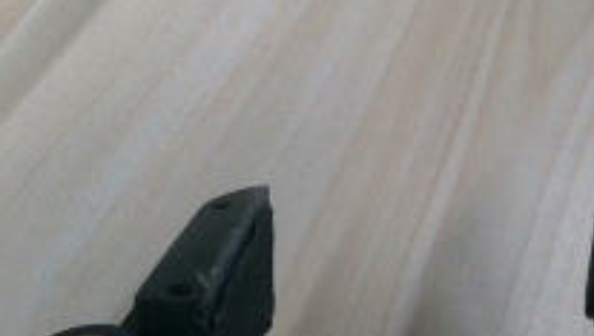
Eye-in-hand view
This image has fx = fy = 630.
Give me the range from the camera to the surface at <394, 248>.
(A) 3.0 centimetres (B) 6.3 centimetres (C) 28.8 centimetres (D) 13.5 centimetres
(D)
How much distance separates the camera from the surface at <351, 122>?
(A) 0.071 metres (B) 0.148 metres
(B)
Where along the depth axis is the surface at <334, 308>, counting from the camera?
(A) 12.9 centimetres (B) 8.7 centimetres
(A)
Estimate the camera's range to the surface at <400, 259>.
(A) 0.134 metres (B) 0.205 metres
(A)
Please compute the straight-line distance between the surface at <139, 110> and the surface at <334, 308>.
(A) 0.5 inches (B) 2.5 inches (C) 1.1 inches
(B)
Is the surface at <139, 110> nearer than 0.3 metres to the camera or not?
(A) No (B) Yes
(B)
